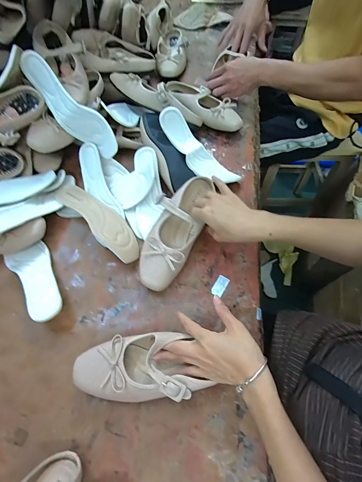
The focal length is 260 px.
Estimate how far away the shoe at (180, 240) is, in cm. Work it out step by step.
Edges: (198, 177), (149, 289)
Actual span across the line of sight ≈ 23.1 cm
Apparent span = √((198 − 149)² + (289 − 177)²) = 122 px
Depth = focal length × actual span / apparent span = 260 × 23.1 / 122 = 49.2 cm
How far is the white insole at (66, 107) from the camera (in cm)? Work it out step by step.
Edges: (20, 61), (116, 154)
Actual span across the line of sight ≈ 26.6 cm
Apparent span = √((116 − 20)² + (154 − 61)²) = 134 px
Depth = focal length × actual span / apparent span = 260 × 26.6 / 134 = 51.6 cm
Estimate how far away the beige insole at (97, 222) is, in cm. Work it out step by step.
Edges: (65, 185), (138, 258)
Actual span across the line of sight ≈ 20.8 cm
Apparent span = √((138 − 65)² + (258 − 185)²) = 103 px
Depth = focal length × actual span / apparent span = 260 × 20.8 / 103 = 52.5 cm
